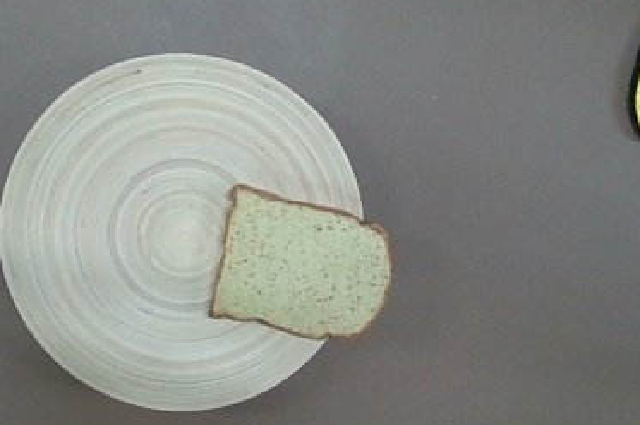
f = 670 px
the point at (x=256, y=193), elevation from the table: 29 mm
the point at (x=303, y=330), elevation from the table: 49 mm
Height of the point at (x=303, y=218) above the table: 43 mm
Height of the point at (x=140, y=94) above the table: 27 mm
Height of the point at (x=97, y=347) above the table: 24 mm
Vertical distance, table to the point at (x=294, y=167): 23 mm
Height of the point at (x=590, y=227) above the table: 0 mm
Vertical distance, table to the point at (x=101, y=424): 0 mm
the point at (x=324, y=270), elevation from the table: 50 mm
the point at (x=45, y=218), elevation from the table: 23 mm
